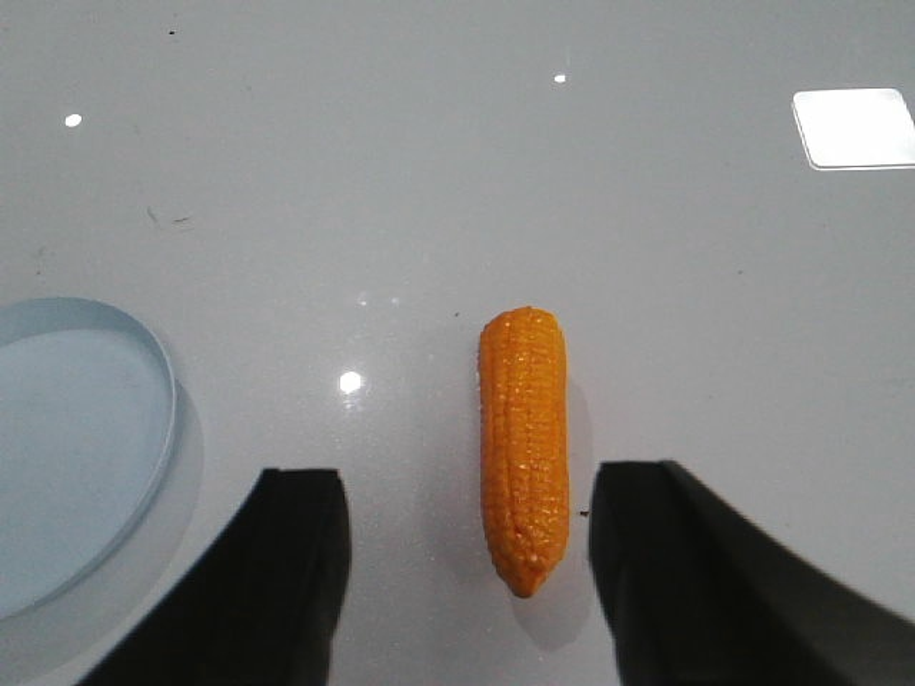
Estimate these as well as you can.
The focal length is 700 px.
Any idea how wide the corn at (522, 346) is? [centimeters] Tell me briefly.
Approximately 3.7 centimeters.

